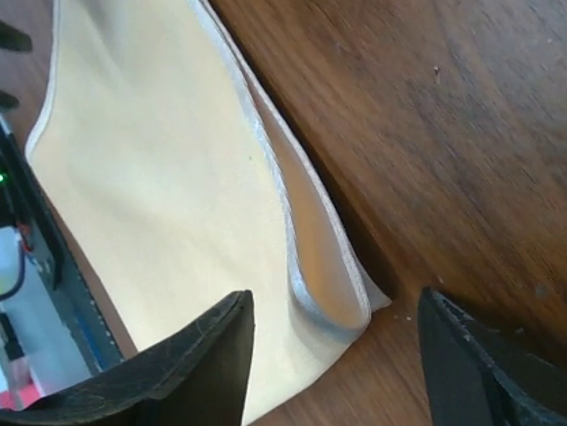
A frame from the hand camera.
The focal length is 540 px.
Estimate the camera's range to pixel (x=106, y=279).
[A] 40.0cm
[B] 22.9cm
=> A
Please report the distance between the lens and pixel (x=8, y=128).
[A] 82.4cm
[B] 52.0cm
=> B
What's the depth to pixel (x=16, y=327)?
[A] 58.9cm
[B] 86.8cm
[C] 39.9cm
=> B
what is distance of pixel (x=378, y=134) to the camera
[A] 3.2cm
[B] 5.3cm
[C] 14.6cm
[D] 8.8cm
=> C
